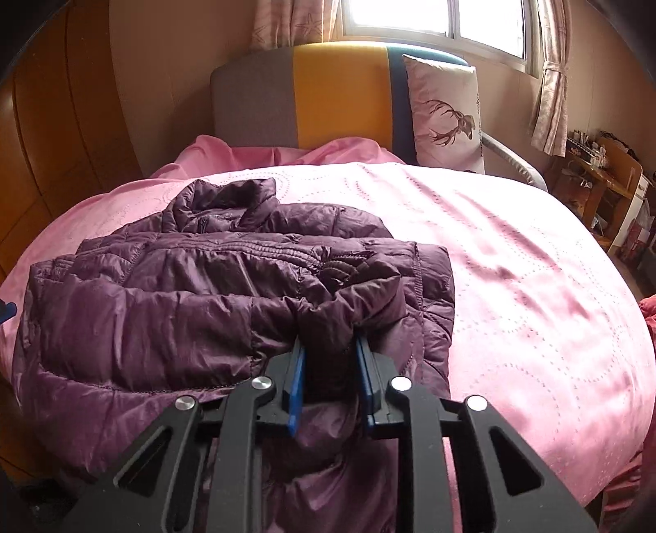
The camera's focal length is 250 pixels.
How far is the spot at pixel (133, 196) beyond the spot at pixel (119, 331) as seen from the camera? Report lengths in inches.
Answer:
Behind the spot at pixel (119, 331), at a greater camera distance, sits the spot at pixel (133, 196), by 13.0 in.
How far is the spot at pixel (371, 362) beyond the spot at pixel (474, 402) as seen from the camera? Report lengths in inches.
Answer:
Behind the spot at pixel (474, 402), at a greater camera distance, sits the spot at pixel (371, 362), by 1.0 in.
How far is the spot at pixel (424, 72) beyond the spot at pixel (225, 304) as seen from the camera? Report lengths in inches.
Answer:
Behind the spot at pixel (225, 304), at a greater camera distance, sits the spot at pixel (424, 72), by 19.5 in.
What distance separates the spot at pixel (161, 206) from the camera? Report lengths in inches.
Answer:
The spot at pixel (161, 206) sits 15.5 in from the camera.
